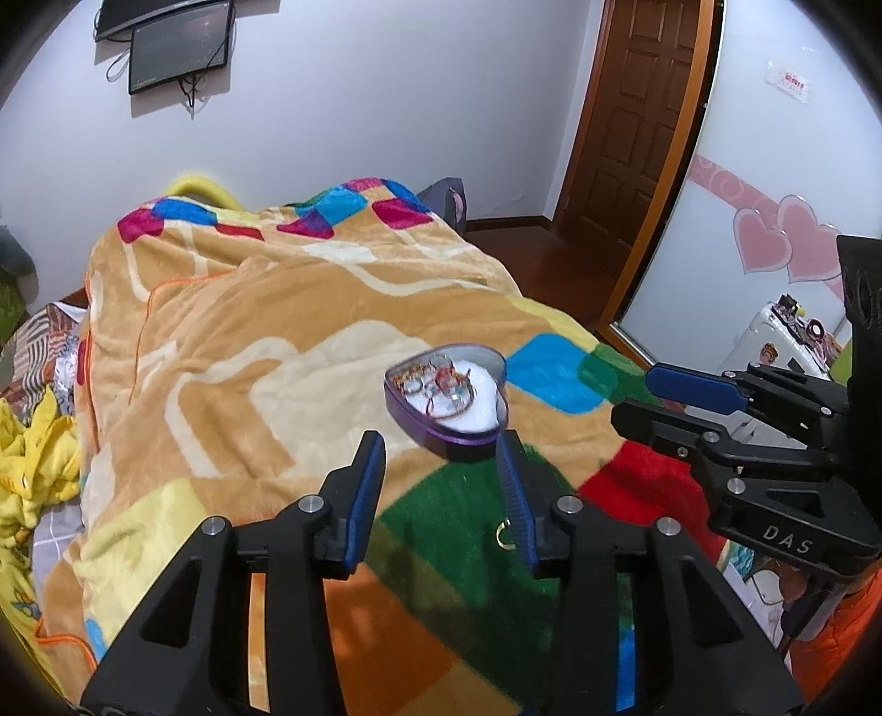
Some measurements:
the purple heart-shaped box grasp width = 89 millimetres
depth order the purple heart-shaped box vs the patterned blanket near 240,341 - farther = The patterned blanket
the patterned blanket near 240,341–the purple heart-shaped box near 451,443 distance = 217 millimetres
